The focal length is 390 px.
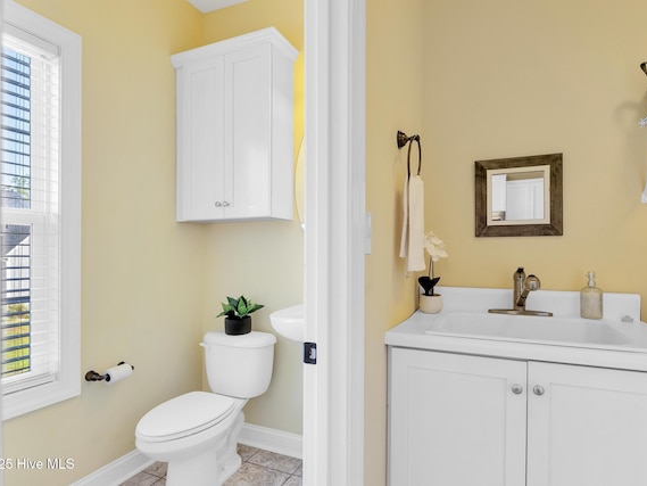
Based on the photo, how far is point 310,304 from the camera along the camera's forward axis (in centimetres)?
108

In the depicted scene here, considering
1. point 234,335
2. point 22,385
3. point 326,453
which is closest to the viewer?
point 326,453

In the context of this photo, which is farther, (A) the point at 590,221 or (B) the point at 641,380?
(A) the point at 590,221

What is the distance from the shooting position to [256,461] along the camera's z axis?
2.21 m

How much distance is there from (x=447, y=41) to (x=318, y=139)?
1.36m

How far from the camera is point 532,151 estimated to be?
5.93 ft

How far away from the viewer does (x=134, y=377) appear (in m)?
2.12

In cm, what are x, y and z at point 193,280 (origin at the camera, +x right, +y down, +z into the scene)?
(-82, 24, 250)

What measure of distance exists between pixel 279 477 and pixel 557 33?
2.56 m

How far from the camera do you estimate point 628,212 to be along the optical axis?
64.6 inches

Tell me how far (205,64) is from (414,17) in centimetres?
120

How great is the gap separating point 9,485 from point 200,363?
42.0 inches

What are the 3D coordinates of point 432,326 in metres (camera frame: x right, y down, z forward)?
(0.43, 0.32, 1.50)

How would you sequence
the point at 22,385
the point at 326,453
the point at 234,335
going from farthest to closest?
1. the point at 234,335
2. the point at 22,385
3. the point at 326,453

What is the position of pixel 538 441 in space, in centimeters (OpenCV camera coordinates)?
(67, 61, 118)

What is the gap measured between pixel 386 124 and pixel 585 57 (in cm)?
108

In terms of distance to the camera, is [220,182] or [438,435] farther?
[220,182]

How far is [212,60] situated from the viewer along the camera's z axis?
2.27m

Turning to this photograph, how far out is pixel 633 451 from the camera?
1093 millimetres

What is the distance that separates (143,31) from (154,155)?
672 mm

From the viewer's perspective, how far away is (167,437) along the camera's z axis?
65.3 inches

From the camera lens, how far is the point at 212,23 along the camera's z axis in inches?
101

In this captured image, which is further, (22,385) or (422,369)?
(22,385)
